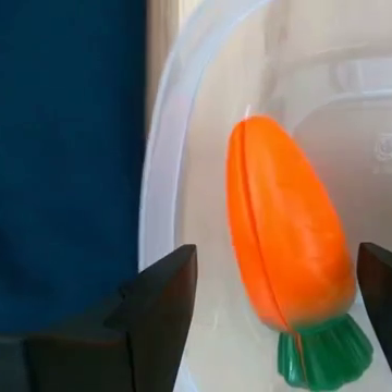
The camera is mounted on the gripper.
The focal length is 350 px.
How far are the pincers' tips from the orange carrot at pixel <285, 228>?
About 13 mm

